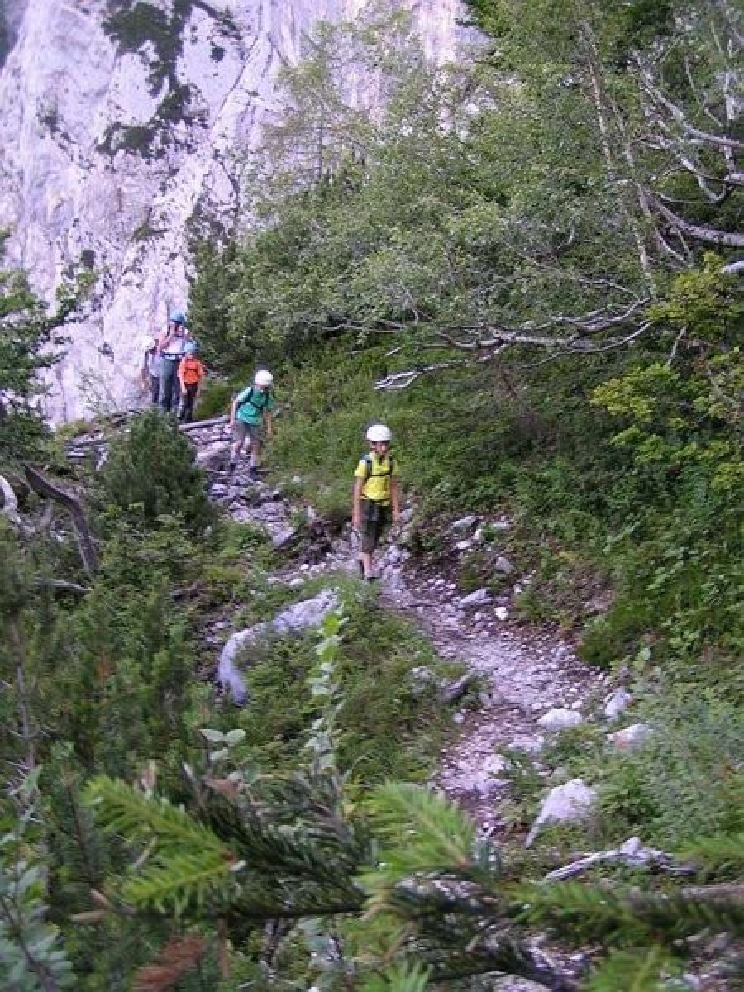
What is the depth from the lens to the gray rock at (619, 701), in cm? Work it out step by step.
Edges: (628, 692), (605, 717)
Actual size parallel to the image plane ≈ 23.4 cm
Size in pixels = √((628 − 605)² + (717 − 692)²) = 34 px
Focal length ≈ 980 px
Depth = focal length × actual size ÷ size in pixels = 980 × 23.4 ÷ 34 = 674.5 cm
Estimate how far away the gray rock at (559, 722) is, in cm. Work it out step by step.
Edges: (537, 724), (581, 714)
Actual size parallel to the image plane ≈ 31.4 cm
Size in pixels = √((581 − 537)² + (724 − 714)²) = 45 px
Depth = focal length × actual size ÷ size in pixels = 980 × 31.4 ÷ 45 = 683.8 cm
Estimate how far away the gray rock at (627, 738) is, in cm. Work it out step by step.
Edges: (611, 746), (651, 729)
Actual size parallel to the image plane ≈ 25.9 cm
Size in pixels = √((651 − 611)² + (746 − 729)²) = 43 px
Depth = focal length × actual size ÷ size in pixels = 980 × 25.9 ÷ 43 = 590.3 cm
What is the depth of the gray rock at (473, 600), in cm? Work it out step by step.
Edges: (459, 607), (491, 593)
Actual size parallel to the image plane ≈ 32.8 cm
Size in pixels = √((491 − 459)² + (607 − 593)²) = 35 px
Depth = focal length × actual size ÷ size in pixels = 980 × 32.8 ÷ 35 = 918.4 cm
